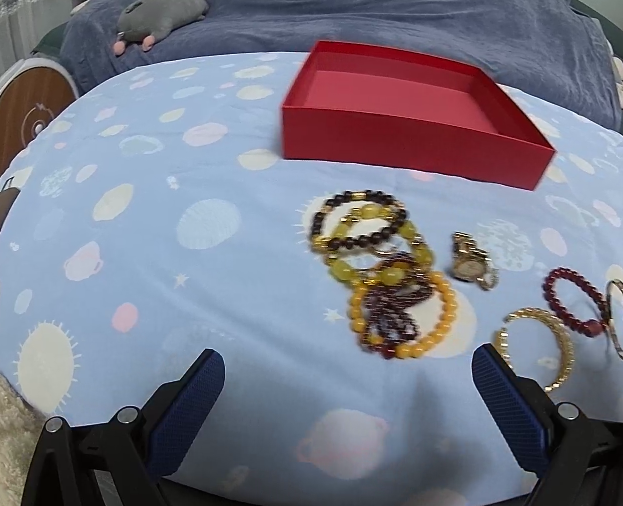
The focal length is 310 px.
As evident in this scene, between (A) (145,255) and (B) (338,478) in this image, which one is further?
(A) (145,255)

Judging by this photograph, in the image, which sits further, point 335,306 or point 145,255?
point 145,255

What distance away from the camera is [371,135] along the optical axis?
22.3 cm

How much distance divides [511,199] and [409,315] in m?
0.160

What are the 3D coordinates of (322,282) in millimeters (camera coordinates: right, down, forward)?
(6, 17, 176)

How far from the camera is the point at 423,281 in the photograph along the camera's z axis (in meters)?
0.170

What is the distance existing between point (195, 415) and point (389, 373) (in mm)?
96

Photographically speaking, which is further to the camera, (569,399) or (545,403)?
(569,399)

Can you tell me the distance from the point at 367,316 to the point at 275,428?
0.247 ft

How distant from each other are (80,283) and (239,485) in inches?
6.60

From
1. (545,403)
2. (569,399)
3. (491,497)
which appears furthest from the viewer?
(569,399)

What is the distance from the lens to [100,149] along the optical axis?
0.281m

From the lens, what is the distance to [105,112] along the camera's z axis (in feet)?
1.148

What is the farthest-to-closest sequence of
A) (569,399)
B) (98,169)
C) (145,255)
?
(98,169), (145,255), (569,399)

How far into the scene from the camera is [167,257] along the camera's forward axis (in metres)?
0.187

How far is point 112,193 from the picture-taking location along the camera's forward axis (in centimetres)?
23.0

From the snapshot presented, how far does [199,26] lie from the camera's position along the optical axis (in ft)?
2.808

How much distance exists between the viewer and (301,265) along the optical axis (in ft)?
0.603

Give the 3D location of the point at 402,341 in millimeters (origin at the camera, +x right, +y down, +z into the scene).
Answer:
(47, 46, 150)

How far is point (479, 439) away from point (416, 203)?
0.545 feet

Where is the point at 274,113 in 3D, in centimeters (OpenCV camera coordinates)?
(-4.2, -14.8, 30.5)

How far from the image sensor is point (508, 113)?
0.278m
